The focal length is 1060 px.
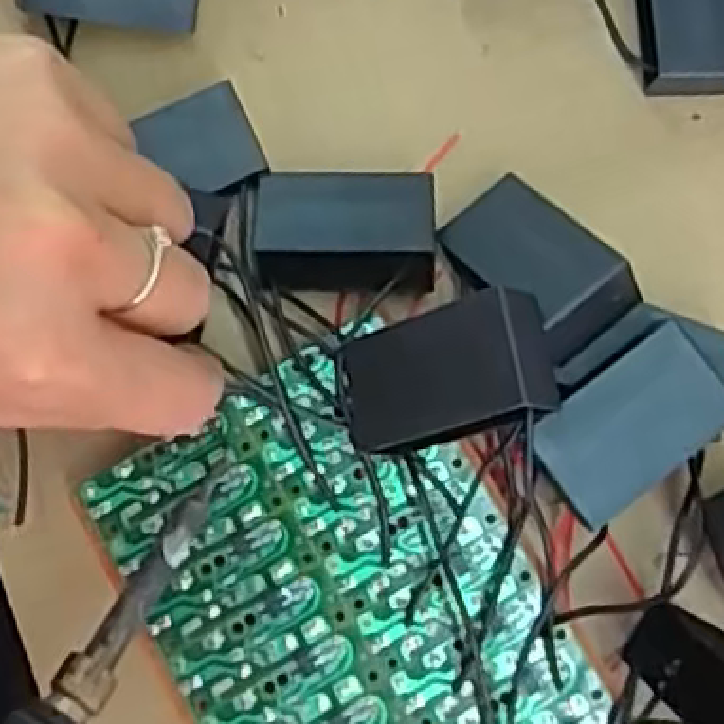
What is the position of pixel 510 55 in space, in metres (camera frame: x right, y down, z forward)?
(0.044, -0.091, 0.305)

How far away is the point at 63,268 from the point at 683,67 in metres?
0.18

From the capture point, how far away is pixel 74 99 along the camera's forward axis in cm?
20.6

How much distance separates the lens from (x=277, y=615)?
28.2 centimetres

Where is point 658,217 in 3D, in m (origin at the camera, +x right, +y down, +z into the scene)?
(0.085, -0.042, 0.303)

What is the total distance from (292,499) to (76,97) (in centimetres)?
12.3

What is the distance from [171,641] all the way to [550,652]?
9.4 cm

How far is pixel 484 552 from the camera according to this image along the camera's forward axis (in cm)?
28.3

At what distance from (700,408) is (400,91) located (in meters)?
0.12

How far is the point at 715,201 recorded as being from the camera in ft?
0.99

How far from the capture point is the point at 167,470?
11.18 inches

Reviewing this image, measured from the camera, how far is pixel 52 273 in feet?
0.63

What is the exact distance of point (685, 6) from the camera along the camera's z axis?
0.29 metres

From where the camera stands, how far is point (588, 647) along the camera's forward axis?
11.15 inches

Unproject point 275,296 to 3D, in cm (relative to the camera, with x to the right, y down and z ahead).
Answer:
(-2.3, -1.8, 28.5)

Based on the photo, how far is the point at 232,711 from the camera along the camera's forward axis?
28.1cm

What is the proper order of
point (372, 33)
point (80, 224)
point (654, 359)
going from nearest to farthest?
point (80, 224), point (654, 359), point (372, 33)

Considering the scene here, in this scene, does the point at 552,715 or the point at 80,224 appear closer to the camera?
the point at 80,224

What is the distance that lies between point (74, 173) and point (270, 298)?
0.306 feet

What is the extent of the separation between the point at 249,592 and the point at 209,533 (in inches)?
0.69

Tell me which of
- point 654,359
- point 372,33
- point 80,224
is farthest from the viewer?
point 372,33

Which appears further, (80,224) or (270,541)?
(270,541)
